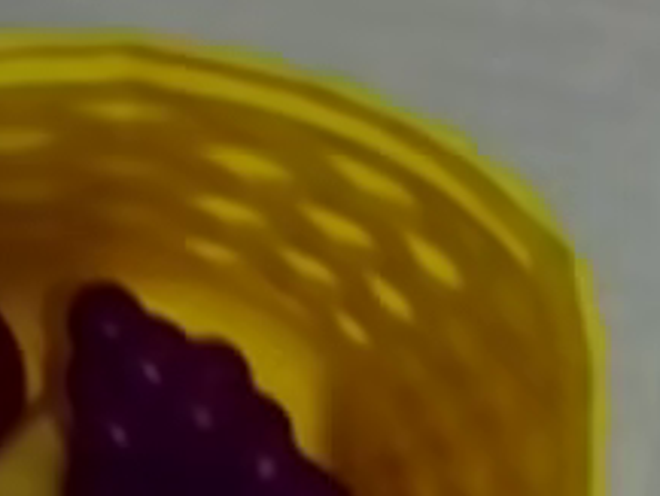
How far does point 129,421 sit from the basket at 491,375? 0.082m.
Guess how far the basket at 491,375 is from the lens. 0.254m.
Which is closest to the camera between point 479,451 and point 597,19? Point 479,451.
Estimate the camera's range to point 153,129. 0.262m.
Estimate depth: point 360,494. 0.295m.
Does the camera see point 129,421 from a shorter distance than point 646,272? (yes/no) Yes.
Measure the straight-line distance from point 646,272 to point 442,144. 0.138m.
